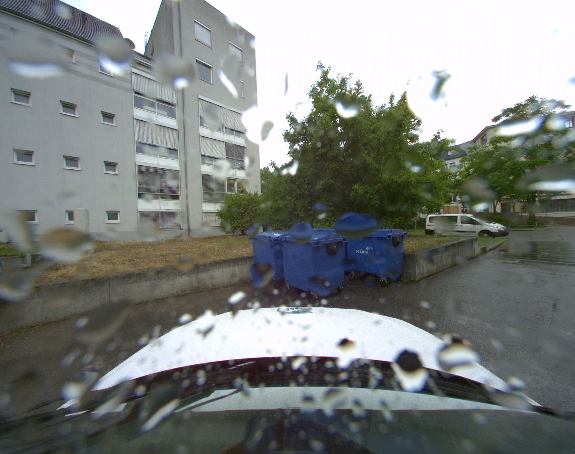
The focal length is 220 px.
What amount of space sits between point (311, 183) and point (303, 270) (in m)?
6.84

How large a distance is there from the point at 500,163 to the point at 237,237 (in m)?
38.1

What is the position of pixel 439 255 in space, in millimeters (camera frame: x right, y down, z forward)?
(4286, 839, 6215)

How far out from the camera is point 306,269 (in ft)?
13.6

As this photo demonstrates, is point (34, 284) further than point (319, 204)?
No

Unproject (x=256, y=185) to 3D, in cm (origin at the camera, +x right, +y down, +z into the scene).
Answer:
(-351, -394, 2124)

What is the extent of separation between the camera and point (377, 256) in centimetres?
500

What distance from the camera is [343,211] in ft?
34.8

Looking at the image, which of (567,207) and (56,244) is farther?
(567,207)

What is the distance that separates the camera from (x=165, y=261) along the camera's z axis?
18.9ft

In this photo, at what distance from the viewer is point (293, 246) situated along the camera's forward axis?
455cm

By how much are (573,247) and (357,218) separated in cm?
1021

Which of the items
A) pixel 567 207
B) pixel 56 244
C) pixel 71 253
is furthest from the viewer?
pixel 567 207

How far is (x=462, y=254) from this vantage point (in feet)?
24.8

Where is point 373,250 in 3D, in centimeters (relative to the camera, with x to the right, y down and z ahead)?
(193, 58, 505)

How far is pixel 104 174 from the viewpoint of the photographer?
524 inches

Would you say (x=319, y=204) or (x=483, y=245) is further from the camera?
(x=483, y=245)

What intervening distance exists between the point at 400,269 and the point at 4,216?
17.7 meters

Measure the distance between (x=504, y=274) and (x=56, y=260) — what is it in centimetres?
1333

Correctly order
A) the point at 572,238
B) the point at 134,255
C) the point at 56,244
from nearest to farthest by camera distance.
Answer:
1. the point at 134,255
2. the point at 56,244
3. the point at 572,238

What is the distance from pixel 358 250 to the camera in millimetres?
5311

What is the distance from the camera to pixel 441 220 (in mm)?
16990

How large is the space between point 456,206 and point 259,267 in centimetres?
6725
